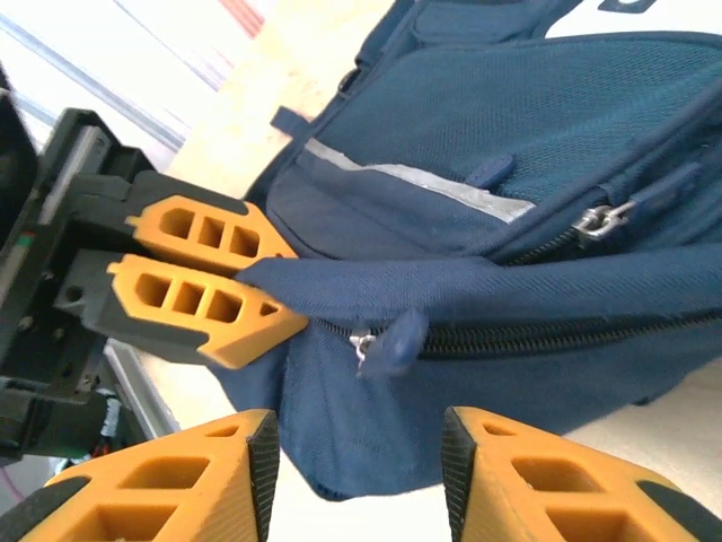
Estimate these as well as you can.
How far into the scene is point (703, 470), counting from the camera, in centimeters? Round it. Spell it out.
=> Eighteen centimetres.
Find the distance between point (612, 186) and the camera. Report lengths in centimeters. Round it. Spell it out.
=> Twelve centimetres.
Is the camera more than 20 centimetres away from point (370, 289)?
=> No.
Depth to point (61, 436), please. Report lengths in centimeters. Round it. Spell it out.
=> Thirty-nine centimetres.
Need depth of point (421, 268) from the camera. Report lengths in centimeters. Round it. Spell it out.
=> Eleven centimetres.
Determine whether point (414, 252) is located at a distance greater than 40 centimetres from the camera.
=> No.
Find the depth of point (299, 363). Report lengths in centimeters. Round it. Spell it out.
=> Seventeen centimetres.
